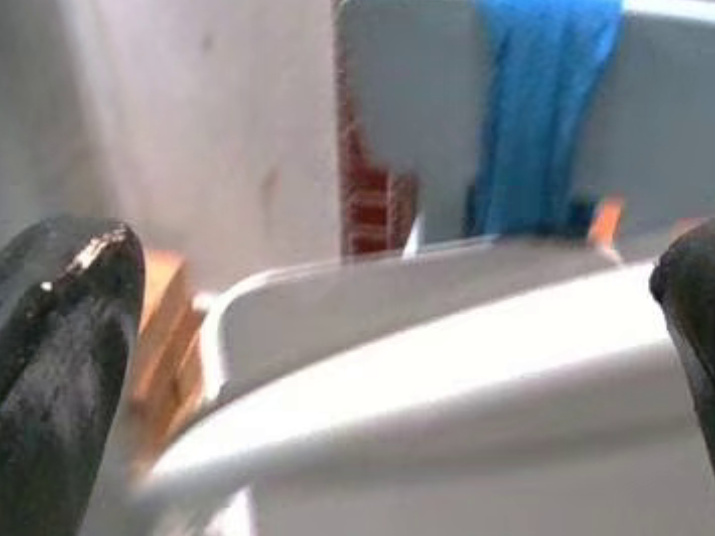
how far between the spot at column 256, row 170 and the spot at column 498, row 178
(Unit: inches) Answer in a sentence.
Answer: From the spot at column 256, row 170 to the spot at column 498, row 178 it is 15.4 in.
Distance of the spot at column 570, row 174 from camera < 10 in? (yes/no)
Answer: No
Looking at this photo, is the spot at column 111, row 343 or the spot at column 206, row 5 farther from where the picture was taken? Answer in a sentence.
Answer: From the camera's viewpoint, the farther of the spot at column 111, row 343 and the spot at column 206, row 5 is the spot at column 206, row 5.
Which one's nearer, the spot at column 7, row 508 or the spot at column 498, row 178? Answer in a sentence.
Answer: Comparing how far the spot at column 7, row 508 and the spot at column 498, row 178 are from the camera, the nearer is the spot at column 7, row 508.
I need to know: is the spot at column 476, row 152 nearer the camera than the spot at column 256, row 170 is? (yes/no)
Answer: Yes
